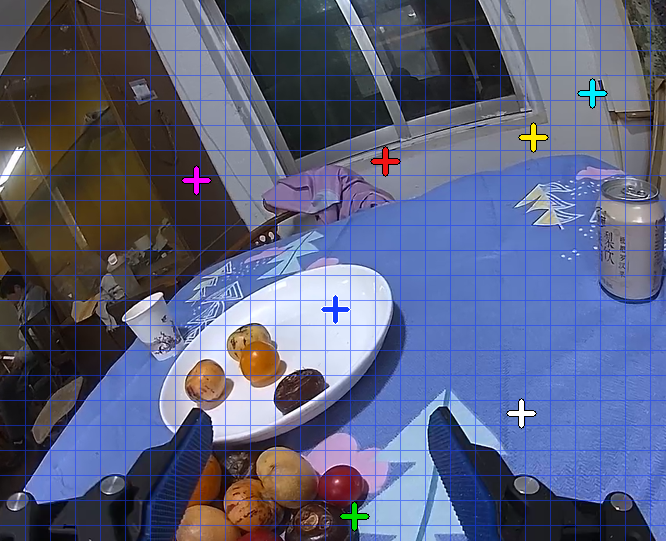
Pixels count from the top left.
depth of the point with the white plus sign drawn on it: 197mm.
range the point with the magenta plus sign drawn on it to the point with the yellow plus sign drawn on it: 1365mm.
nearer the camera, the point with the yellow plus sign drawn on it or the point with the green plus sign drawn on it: The point with the green plus sign drawn on it.
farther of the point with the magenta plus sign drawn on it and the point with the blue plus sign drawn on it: The point with the magenta plus sign drawn on it.
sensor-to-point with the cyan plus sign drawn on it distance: 1001mm.
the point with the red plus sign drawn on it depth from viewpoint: 1408mm.
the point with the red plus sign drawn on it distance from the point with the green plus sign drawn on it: 1377mm.
